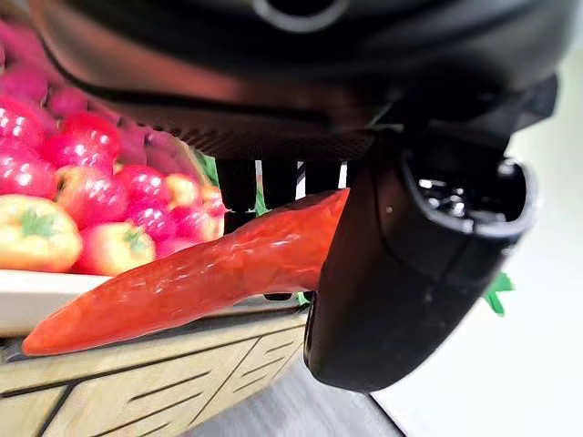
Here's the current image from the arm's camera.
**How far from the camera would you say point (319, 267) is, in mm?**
93 mm

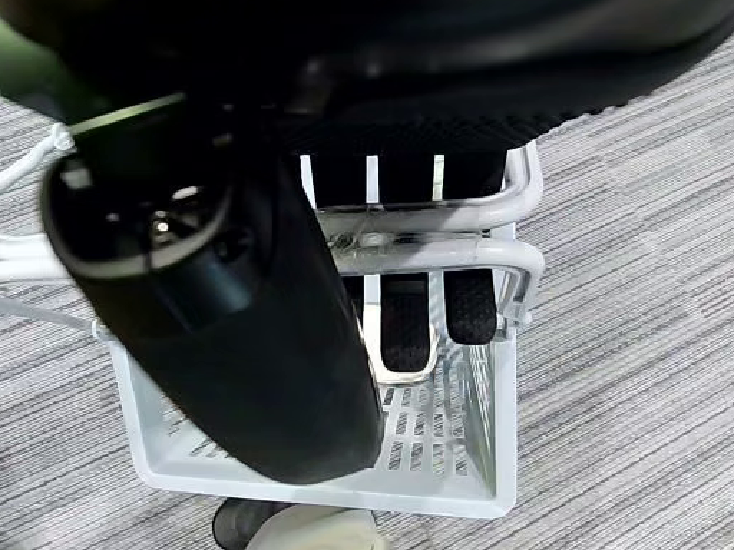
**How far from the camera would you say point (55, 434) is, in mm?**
526 mm

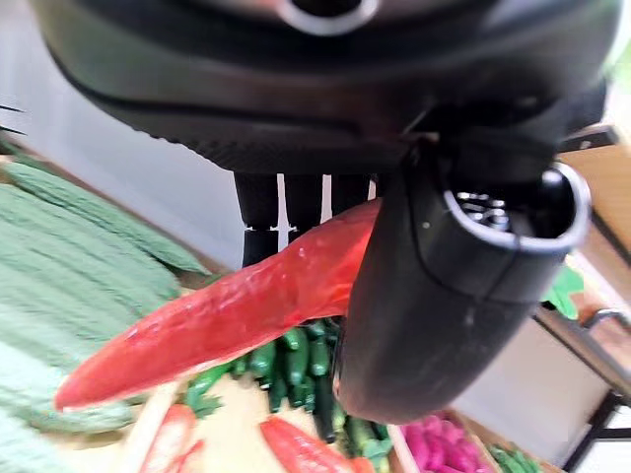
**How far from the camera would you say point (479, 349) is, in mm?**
61 mm

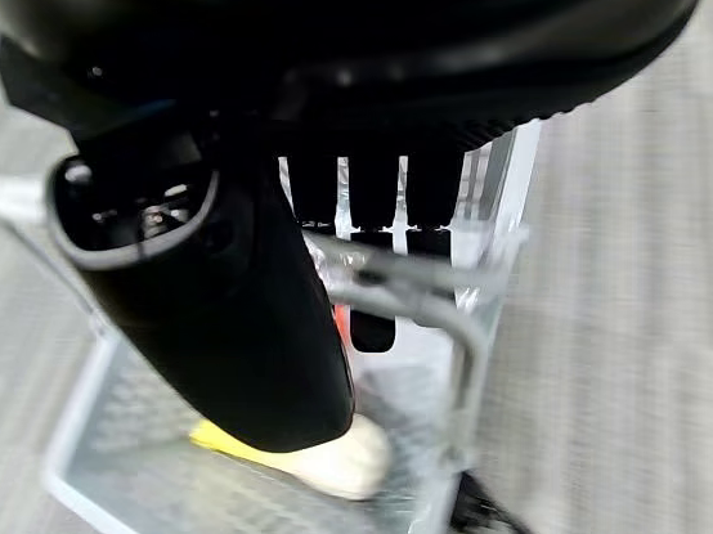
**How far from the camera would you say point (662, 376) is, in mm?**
543 mm

